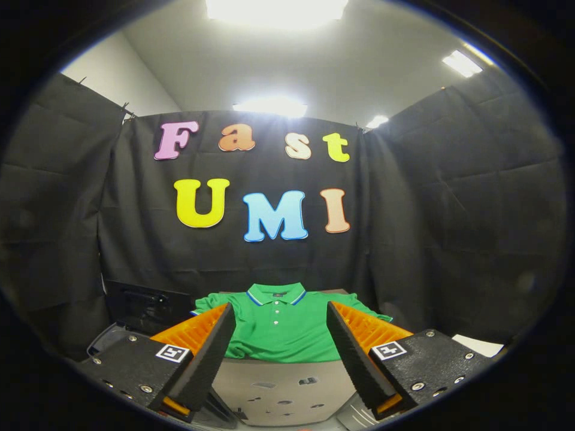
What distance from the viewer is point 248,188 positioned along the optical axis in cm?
109.6

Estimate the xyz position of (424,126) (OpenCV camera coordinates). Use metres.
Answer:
(0.685, -0.518, 0.699)

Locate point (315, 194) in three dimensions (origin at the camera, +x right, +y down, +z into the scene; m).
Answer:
(0.166, -0.139, 1.133)

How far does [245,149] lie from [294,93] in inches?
73.97

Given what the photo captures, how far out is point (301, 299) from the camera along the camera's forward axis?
0.447 metres

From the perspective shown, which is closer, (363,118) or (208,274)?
(208,274)

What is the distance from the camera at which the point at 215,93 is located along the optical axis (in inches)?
82.14

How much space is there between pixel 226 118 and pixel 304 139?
564mm

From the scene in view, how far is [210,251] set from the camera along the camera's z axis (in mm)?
985

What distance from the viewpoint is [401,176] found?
91.0 cm

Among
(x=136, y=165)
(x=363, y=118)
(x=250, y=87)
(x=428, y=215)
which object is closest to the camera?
(x=428, y=215)

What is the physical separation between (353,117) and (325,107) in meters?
0.535

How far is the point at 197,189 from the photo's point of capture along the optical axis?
40.68 inches

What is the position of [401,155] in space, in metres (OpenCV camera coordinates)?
(0.626, -0.384, 0.911)

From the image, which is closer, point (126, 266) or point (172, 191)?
point (126, 266)

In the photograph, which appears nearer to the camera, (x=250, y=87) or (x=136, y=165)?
(x=136, y=165)

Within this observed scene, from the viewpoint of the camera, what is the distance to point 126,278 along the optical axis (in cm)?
73.0

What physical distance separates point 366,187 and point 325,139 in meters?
0.477

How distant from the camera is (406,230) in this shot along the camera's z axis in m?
0.850

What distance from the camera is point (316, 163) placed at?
3.899 feet

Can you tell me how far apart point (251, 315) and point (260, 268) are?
67.8 cm

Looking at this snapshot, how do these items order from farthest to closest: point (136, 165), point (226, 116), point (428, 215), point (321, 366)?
point (226, 116)
point (136, 165)
point (428, 215)
point (321, 366)

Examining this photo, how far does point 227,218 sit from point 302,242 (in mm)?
437
